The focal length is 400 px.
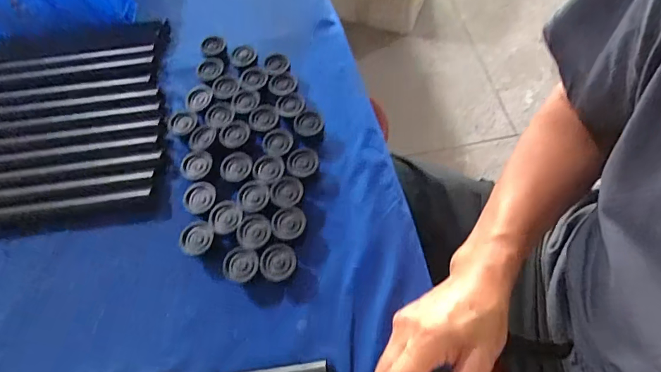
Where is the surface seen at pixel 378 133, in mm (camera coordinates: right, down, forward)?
(57, -63, 483)

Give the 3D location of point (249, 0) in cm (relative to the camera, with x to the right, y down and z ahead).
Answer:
(-17.3, -39.5, 85.1)

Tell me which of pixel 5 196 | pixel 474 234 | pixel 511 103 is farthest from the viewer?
pixel 511 103

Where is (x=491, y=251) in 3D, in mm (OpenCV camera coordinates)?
(139, 56, 344)

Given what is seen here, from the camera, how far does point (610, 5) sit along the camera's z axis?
32.0cm

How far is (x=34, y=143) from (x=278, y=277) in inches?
14.26

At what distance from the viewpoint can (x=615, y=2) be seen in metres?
0.316

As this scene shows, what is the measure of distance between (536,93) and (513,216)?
1.138m

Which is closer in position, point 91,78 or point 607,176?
point 607,176

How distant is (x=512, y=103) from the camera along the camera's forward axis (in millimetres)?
1307

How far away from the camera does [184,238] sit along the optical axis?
41.4cm

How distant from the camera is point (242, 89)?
49.2 centimetres

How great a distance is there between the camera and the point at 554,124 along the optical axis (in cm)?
38.9

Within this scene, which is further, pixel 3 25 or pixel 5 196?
pixel 3 25

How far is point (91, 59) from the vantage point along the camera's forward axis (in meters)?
0.542

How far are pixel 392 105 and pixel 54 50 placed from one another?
3.106 feet

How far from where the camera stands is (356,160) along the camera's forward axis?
1.532 feet

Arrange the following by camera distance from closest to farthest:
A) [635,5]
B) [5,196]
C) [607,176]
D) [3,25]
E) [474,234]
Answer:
[635,5] → [607,176] → [474,234] → [5,196] → [3,25]

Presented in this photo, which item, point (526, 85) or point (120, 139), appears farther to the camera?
point (526, 85)

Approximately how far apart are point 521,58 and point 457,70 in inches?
9.17

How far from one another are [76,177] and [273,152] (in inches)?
9.19

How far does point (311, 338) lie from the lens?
1.272 ft

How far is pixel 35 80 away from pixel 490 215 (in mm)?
591
